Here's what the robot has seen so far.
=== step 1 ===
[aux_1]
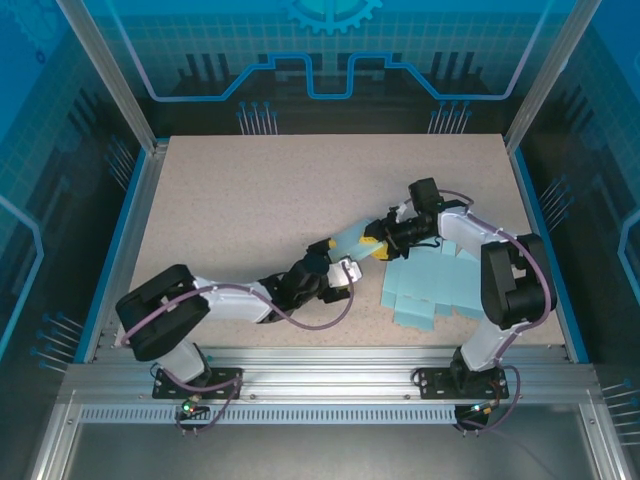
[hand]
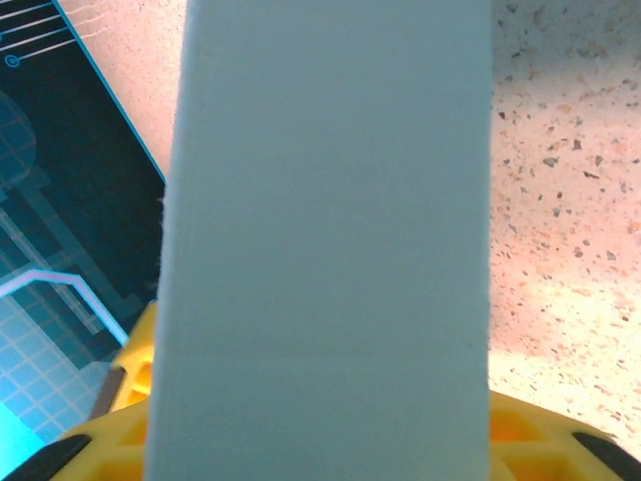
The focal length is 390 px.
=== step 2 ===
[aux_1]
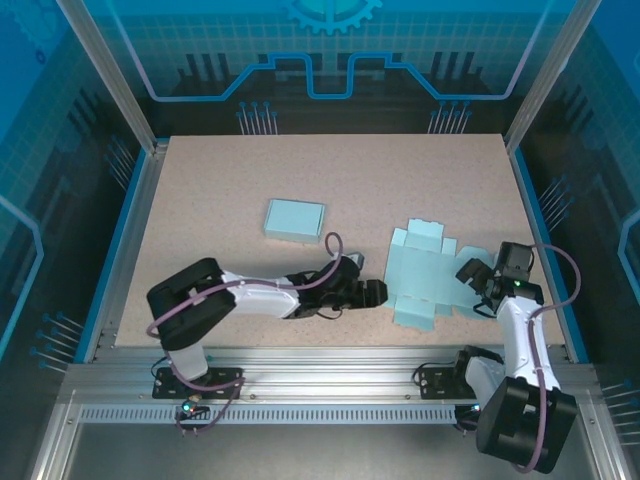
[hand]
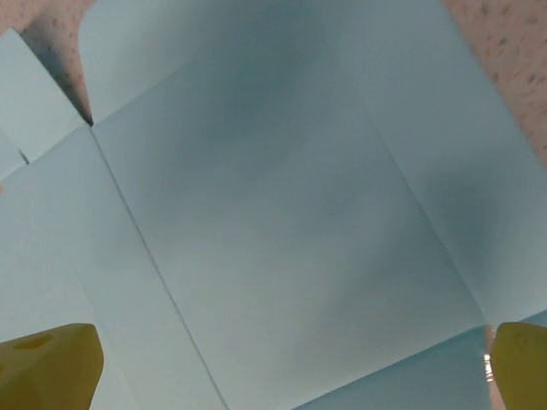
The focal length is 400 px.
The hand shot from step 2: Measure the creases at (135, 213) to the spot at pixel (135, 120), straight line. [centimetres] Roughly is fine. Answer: ~4 cm
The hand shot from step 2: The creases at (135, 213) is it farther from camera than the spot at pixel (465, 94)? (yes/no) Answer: Yes
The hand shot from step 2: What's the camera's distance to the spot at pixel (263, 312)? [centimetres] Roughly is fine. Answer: ~15 cm
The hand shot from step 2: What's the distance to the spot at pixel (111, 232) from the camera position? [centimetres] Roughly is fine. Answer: ~17 cm
